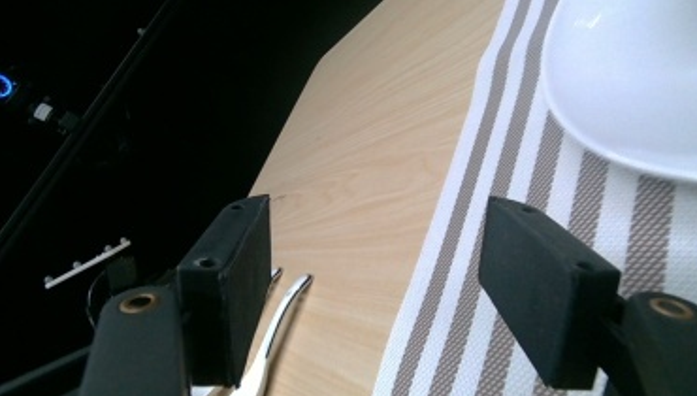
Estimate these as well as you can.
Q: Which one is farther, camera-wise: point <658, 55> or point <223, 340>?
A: Point <658, 55>
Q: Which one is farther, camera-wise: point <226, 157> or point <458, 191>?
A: Point <226, 157>
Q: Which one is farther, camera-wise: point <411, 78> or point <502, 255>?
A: Point <411, 78>
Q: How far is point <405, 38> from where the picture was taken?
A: 43.0 cm
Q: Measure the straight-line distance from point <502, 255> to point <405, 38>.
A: 38.2 cm
